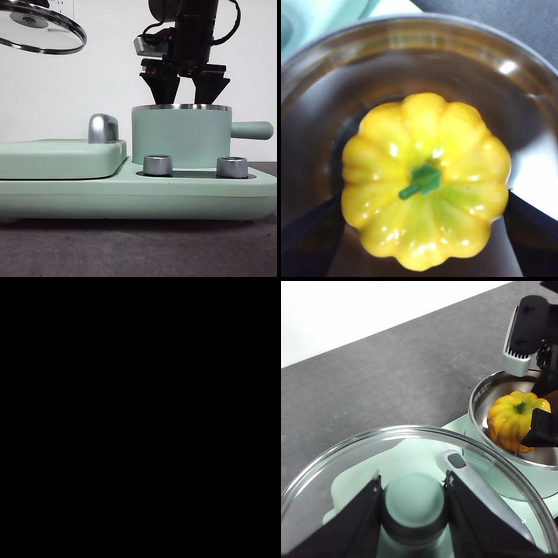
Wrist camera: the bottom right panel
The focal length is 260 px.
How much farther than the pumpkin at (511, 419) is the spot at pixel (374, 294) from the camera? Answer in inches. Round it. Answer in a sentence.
The range offset of the spot at pixel (374, 294) beyond the pumpkin at (511, 419) is 11 in.

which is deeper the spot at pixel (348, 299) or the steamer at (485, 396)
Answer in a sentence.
Comparing the steamer at (485, 396) and the spot at pixel (348, 299), the more distant object is the spot at pixel (348, 299).

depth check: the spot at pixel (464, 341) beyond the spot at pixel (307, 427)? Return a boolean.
True

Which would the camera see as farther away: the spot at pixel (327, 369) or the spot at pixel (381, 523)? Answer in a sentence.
When the spot at pixel (327, 369) and the spot at pixel (381, 523) are compared by camera distance, the farther is the spot at pixel (327, 369).

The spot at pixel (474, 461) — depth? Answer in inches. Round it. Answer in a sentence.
The depth at the spot at pixel (474, 461) is 7 in.

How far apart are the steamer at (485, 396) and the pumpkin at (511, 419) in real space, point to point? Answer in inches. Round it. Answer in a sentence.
Measured point to point, the steamer at (485, 396) and the pumpkin at (511, 419) are 2 in apart.

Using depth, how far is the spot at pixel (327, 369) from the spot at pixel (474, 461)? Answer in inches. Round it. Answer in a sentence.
The Euclidean distance from the spot at pixel (327, 369) to the spot at pixel (474, 461) measures 20 in.

